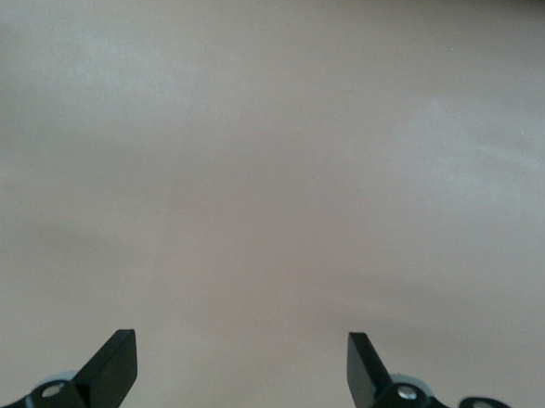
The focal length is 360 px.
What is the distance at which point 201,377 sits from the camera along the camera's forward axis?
622mm

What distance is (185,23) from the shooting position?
21.64 inches

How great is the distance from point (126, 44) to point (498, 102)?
0.583 m

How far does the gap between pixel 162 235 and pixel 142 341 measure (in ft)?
0.634

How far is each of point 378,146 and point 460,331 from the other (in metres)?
0.346

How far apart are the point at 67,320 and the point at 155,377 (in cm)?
18.3

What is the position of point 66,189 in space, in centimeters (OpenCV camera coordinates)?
(-33.8, -2.3, 58.3)

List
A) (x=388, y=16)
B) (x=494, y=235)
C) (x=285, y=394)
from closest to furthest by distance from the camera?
1. (x=388, y=16)
2. (x=494, y=235)
3. (x=285, y=394)

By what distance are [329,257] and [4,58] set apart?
0.604 m

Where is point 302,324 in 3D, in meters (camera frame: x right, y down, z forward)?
(0.050, 0.204, 0.607)

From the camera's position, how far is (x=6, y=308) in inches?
24.02

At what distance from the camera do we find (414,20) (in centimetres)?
54.5

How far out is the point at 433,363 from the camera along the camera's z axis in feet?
2.009

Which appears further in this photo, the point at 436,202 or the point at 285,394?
the point at 285,394

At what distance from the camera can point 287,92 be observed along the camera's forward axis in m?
0.561

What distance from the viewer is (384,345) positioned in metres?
0.609

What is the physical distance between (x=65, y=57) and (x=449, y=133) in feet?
2.013

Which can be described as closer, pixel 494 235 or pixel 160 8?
pixel 160 8

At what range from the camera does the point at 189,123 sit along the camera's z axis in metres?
0.568

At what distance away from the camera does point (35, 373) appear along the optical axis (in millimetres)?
625

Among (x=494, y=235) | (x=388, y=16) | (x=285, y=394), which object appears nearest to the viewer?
(x=388, y=16)

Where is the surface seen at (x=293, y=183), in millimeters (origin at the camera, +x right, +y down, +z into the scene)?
(34, -33, 578)

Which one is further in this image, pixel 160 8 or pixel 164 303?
pixel 164 303
